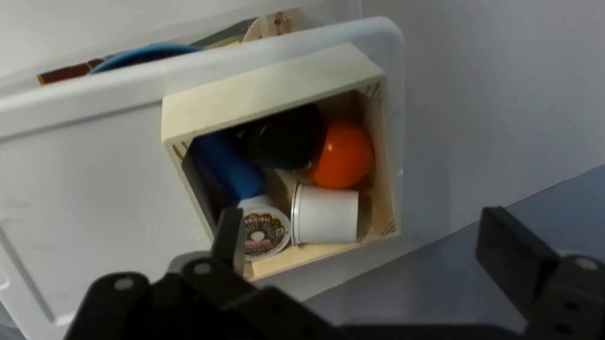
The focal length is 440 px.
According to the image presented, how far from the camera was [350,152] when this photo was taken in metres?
0.30

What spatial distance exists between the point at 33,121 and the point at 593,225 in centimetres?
63.1

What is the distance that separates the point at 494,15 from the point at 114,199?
0.41 metres

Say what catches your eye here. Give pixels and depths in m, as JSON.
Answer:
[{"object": "orange-red ball", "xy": [341, 155], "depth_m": 0.304}, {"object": "white cup", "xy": [327, 214], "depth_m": 0.306}, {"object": "white lid", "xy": [76, 191], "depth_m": 0.306}, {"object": "printed lid", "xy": [265, 233], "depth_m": 0.313}]

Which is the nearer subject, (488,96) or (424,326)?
(424,326)

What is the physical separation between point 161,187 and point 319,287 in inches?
13.24

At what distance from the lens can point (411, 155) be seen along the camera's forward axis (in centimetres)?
52.0

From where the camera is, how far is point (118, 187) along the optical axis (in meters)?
0.31

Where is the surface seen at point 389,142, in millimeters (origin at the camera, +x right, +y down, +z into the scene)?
(57, -18, 293)

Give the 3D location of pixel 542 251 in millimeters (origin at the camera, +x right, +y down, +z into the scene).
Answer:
(69, 23, 130)

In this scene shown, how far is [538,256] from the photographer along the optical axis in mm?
128

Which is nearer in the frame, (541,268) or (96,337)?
(96,337)

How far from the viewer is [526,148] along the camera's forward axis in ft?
1.87

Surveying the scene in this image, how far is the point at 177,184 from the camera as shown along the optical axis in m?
0.32

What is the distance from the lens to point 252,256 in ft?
1.05

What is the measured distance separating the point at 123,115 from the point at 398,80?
0.668ft

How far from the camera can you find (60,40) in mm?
327

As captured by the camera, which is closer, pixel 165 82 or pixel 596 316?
pixel 596 316
